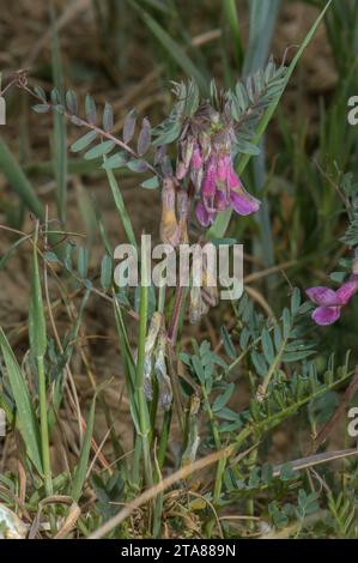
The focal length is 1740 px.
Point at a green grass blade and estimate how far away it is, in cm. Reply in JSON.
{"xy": [58, 123], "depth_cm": 65.5}
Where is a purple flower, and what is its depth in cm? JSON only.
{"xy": [222, 191], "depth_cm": 51.6}
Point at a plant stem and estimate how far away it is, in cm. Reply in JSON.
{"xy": [44, 428], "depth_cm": 53.6}
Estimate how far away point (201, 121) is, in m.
0.513
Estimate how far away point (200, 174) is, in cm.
51.5
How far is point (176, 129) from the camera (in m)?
0.517
